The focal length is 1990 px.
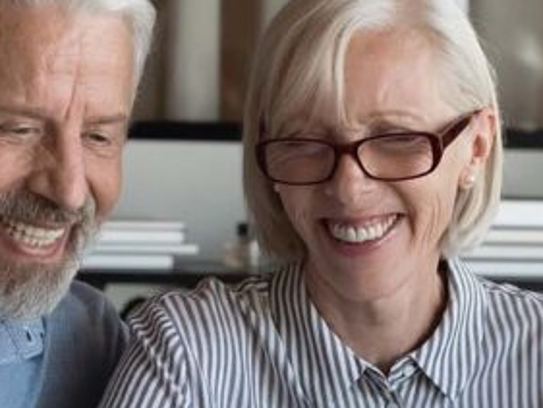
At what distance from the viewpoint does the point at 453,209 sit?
2.08 m

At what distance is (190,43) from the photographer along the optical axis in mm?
4012

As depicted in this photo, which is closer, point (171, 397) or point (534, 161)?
point (171, 397)

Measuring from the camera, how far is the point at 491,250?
11.8 ft

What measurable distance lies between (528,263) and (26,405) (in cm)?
168

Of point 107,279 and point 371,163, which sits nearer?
point 371,163

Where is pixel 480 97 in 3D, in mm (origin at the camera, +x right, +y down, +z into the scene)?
(213, -109, 2029)

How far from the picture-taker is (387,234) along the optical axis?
2.00 meters

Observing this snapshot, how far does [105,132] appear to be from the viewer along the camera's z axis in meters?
2.07

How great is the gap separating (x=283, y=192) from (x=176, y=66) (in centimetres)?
203

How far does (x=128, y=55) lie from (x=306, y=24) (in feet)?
0.69

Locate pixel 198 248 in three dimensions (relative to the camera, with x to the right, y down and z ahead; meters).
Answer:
(-0.14, 0.09, 3.90)

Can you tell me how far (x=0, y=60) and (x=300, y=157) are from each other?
1.04 ft

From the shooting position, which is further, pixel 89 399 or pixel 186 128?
pixel 186 128

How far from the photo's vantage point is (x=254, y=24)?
4.03m

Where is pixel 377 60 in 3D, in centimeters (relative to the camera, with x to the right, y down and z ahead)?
(11, -14, 198)

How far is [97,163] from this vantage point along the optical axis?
207cm

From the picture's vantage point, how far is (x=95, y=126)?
6.76 ft

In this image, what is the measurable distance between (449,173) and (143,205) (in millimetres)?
2023

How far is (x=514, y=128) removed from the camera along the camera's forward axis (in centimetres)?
396

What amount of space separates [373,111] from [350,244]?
14cm
